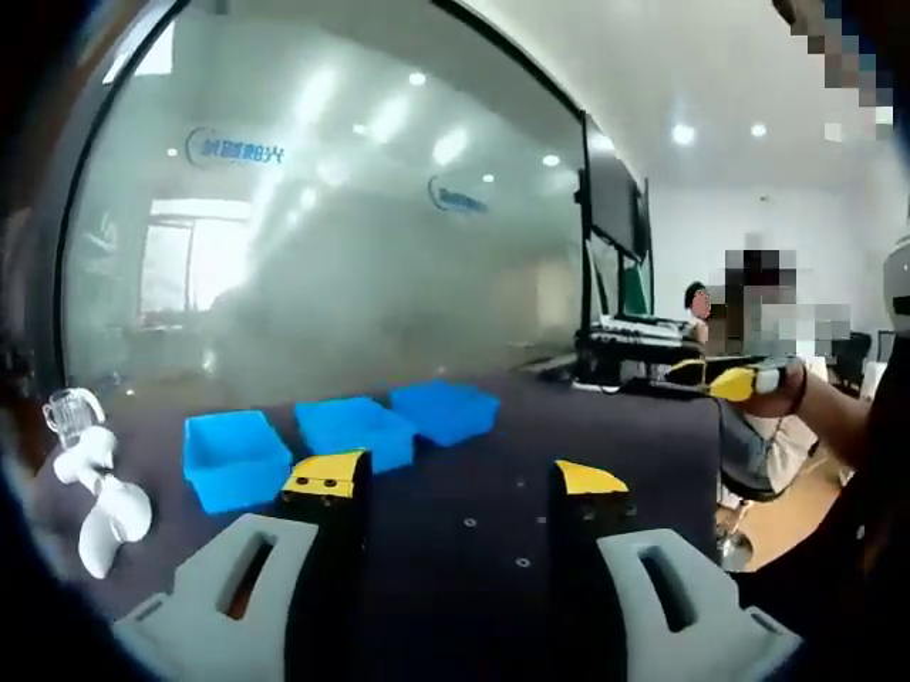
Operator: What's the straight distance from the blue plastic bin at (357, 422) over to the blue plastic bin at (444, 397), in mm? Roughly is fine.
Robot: 173 mm
